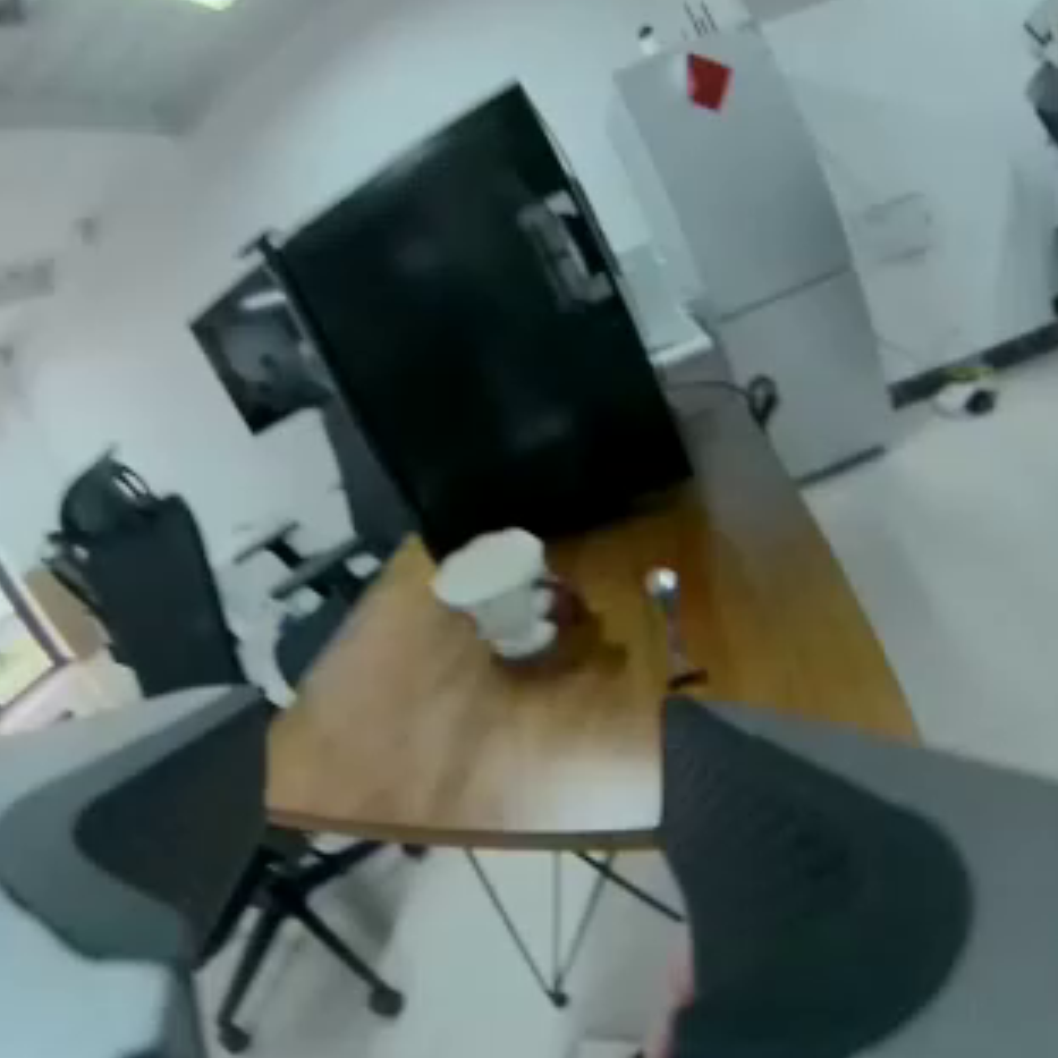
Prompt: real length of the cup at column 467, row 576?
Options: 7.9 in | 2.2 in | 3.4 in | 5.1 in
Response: 5.1 in

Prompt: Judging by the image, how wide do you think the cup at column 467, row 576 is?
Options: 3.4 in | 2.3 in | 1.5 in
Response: 3.4 in

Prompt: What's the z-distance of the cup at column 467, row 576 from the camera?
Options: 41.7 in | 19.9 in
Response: 19.9 in

